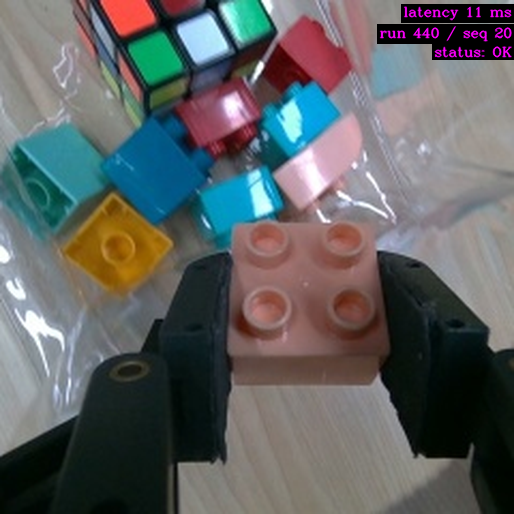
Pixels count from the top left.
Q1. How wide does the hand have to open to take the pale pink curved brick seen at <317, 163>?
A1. My estimate is 1.9 centimetres.

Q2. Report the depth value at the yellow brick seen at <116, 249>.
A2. The depth is 19.0 centimetres.

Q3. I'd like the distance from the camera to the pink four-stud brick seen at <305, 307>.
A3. Roughly 9.3 centimetres.

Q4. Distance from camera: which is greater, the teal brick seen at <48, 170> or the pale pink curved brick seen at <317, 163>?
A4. The more distant is the pale pink curved brick.

